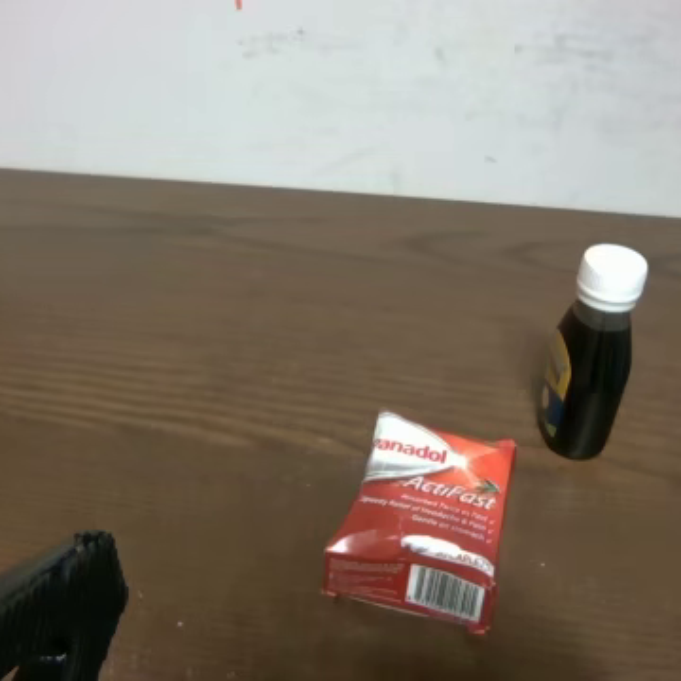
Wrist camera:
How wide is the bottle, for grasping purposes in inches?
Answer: 1.5 inches.
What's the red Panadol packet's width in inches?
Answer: 2.4 inches.
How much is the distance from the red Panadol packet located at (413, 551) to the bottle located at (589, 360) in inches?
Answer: 4.8 inches.
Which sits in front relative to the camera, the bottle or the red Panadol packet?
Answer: The red Panadol packet.
